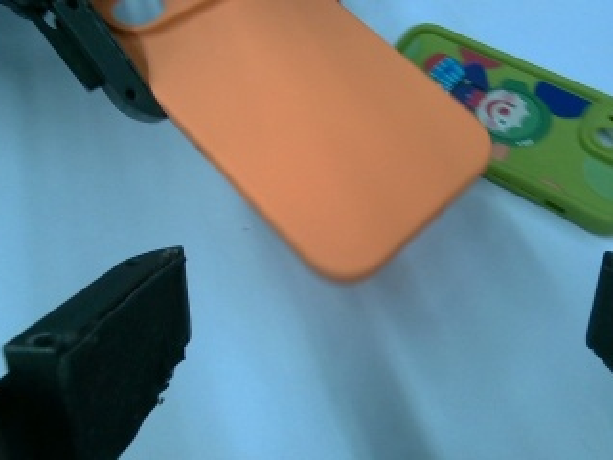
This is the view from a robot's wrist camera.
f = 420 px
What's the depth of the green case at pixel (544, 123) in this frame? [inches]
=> 8.0
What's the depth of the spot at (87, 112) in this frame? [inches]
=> 10.0
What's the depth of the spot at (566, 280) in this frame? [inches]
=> 7.0
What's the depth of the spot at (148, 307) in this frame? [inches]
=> 2.8
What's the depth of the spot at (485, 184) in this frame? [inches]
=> 8.0
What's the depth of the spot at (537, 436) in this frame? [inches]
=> 6.1
